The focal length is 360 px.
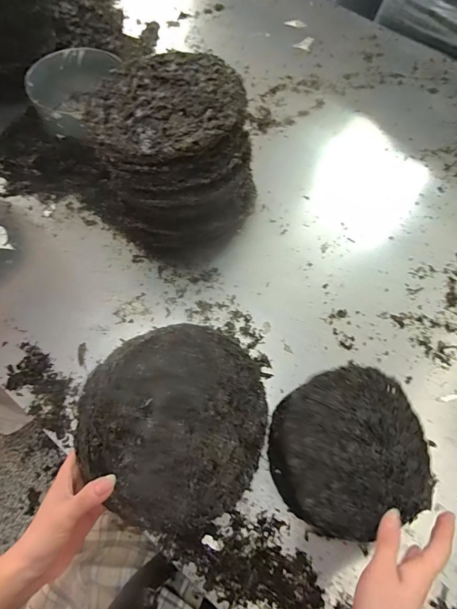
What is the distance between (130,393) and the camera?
34.4 centimetres

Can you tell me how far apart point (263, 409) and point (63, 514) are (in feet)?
0.758

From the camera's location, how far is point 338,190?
2.258 ft

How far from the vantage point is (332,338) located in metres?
0.565

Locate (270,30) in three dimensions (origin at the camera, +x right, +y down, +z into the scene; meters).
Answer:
(0.105, -0.673, 0.879)

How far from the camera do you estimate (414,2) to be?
1.189 meters

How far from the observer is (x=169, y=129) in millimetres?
442

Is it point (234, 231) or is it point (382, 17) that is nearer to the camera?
point (234, 231)

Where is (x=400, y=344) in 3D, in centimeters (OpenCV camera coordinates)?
(27.3, 6.4, 56.4)

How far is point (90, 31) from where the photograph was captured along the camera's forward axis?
0.809 meters

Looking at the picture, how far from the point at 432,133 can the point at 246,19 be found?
0.540 m

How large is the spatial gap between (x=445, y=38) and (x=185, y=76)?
123.3cm

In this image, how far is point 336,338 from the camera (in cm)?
56.6

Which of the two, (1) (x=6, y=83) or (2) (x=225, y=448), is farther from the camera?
(1) (x=6, y=83)

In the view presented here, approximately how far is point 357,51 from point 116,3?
60.3cm

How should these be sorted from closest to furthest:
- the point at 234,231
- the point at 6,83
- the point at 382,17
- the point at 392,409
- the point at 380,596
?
the point at 380,596 → the point at 392,409 → the point at 234,231 → the point at 6,83 → the point at 382,17

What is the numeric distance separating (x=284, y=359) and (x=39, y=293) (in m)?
0.404

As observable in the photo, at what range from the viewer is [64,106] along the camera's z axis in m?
0.739

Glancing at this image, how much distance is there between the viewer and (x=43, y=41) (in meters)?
0.704

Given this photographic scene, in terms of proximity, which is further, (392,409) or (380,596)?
(392,409)

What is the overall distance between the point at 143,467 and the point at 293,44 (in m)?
0.969

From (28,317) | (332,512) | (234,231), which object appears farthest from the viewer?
(234,231)

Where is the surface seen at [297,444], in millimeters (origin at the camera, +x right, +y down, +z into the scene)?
(80, 163, 415)
